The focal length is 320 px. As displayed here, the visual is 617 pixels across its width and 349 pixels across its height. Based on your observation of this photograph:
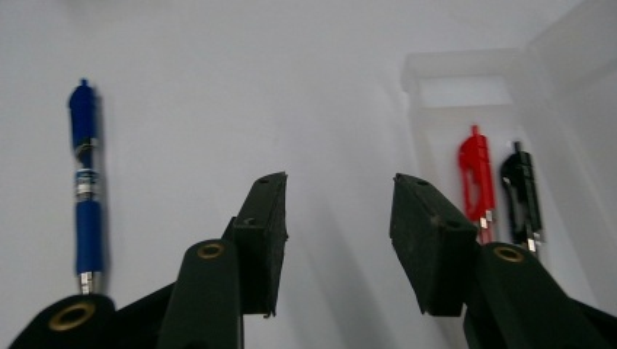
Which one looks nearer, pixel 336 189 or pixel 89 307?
pixel 89 307

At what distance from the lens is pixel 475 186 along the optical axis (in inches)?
6.51

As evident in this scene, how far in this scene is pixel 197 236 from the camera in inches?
6.57

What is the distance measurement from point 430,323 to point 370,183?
0.074 metres

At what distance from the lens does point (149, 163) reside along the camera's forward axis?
0.188m

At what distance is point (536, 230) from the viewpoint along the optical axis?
0.151 meters

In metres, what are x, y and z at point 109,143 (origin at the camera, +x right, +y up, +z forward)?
(-0.123, 0.019, 0.195)

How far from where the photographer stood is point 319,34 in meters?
0.231

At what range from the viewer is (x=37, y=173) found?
0.188 m

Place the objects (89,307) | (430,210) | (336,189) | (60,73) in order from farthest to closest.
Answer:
(60,73) > (336,189) > (430,210) > (89,307)

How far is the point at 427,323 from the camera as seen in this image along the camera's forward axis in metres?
0.145

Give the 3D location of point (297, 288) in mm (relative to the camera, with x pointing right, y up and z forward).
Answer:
(-5, -56, 154)

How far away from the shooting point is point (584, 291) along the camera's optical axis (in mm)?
148

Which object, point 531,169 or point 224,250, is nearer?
point 224,250

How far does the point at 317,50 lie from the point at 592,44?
6.03 inches

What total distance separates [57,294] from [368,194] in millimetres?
167

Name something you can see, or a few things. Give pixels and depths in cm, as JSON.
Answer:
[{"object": "red pen", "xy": [476, 178], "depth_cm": 16.5}, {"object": "black pen", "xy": [523, 191], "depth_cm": 16.1}]

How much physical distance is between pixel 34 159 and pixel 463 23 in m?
0.302
